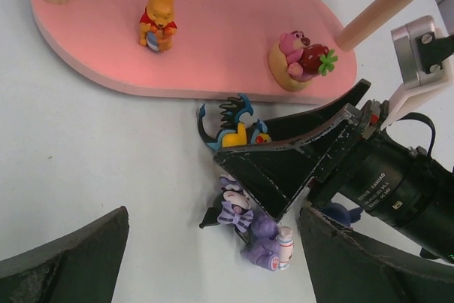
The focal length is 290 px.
Operator: Moving forward 8.2 centimetres along where it's aimed, does the hand stay short of the orange toy near column 157, row 24? Return a boolean.
Robot: True
Operator: Lateral offset, tool tip to the orange toy near column 157, row 24? Roughly is fine. Don't use digits.
Robot: Five centimetres to the left
